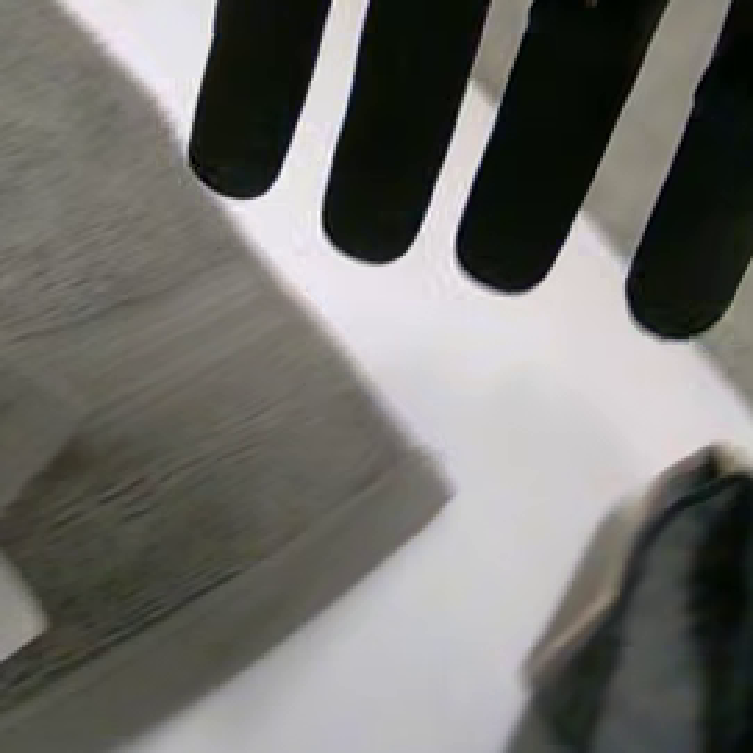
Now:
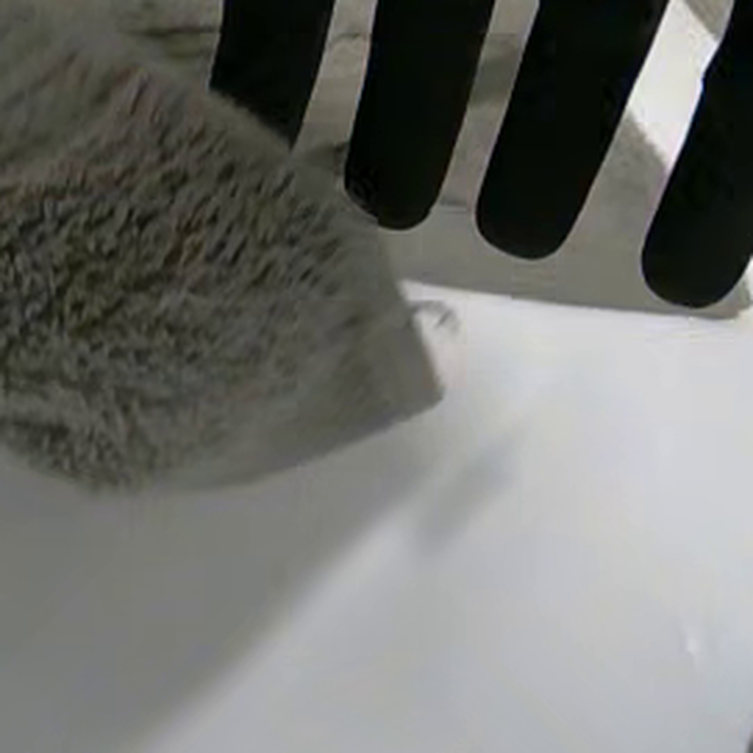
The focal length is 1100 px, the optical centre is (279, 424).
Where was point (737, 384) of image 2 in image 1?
[513, 463]
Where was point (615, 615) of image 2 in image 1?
[389, 665]
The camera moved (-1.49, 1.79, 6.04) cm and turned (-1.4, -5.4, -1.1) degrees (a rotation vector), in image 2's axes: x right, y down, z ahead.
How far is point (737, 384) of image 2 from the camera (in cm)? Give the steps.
In image 1: (513, 463)
Lens distortion: small
Without the rotation = (513, 463) rotated by (1.4, 5.4, 1.1) degrees = (623, 442)
Disparity in x = 623 − 737 = -114 px
Pixels from centre = 623 − 279 = 344 px
Depth = (focal length × move right − pixels from centre × move ahead) / disparity = (1100 × (-1.49) − 344 × 6.04) / (-114) = (-1639 − 2077.76) / (-114) = -3716.76 / (-114) = 32.6 cm
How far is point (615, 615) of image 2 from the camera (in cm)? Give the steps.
In image 1: (389, 665)
Lens distortion: small
Without the rotation = (389, 665) rotated by (1.4, 5.4, 1.1) degrees = (490, 643)
Disparity in x = 490 − 615 = -125 px
Pixels from centre = 490 − 279 = 211 px
Depth = (focal length × move right − pixels from centre × move ahead) / disparity = (1100 × (-1.49) − 211 × 6.04) / (-125) = (-1639 − 1274.44) / (-125) = -2913.44 / (-125) = 23.3 cm
